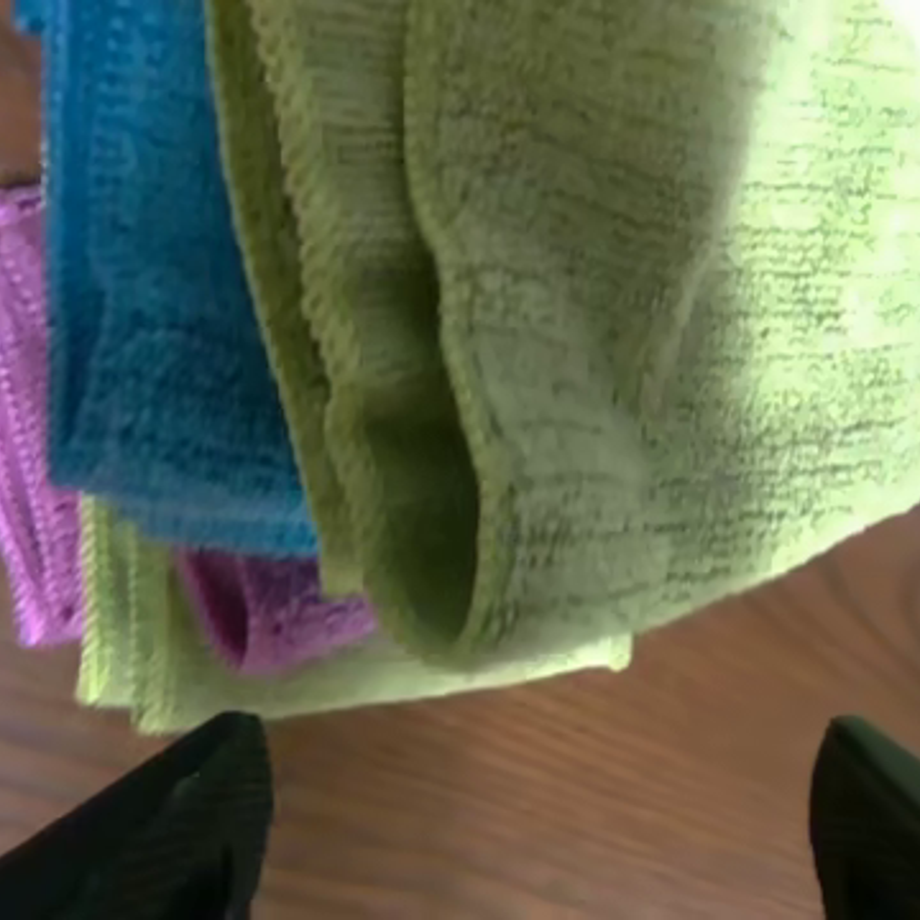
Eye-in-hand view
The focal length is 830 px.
The planar move that aligns the end effector with the cloth at 655,305 is 2.0 cm right and 3.7 cm up.
The along-axis distance from the fingertips to the cloth at 655,305 works out to 5.5 cm.
